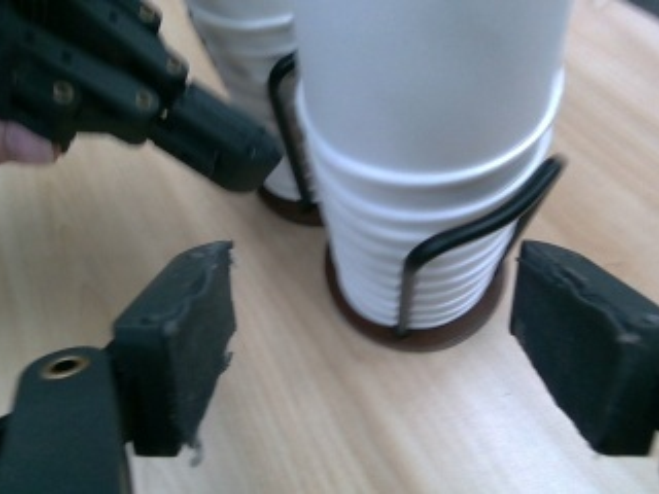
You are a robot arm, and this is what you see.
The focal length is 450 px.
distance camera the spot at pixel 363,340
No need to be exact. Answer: 26cm
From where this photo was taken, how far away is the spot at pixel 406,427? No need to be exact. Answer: 23cm
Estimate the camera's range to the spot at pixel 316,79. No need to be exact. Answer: 13cm
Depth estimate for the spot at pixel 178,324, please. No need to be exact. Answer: 7cm
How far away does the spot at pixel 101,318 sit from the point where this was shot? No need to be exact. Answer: 29cm
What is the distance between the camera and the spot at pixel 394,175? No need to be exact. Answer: 14cm
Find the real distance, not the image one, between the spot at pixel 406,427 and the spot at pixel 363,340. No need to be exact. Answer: 5cm
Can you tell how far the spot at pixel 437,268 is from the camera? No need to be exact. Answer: 18cm
